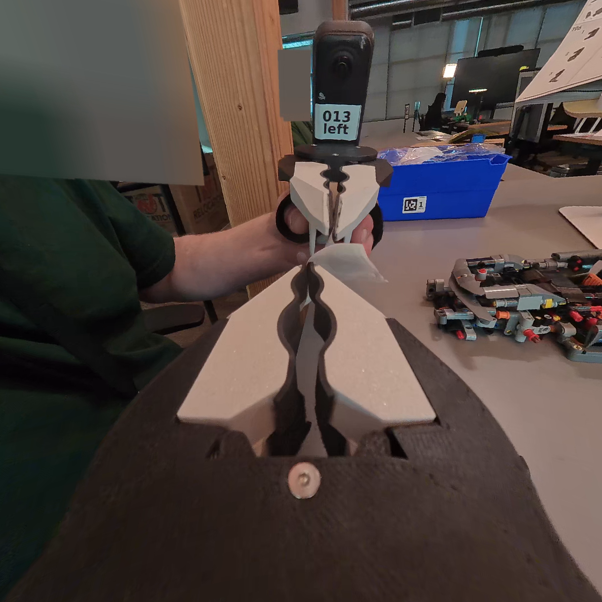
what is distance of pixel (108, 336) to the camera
24.6 centimetres.
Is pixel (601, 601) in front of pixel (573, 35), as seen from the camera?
Yes.
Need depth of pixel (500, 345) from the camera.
24.0 centimetres.
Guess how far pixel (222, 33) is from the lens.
53.9 centimetres.
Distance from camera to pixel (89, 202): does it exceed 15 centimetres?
Yes.
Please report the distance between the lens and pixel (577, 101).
38.5 centimetres.
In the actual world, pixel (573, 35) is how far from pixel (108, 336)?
78.8 centimetres.
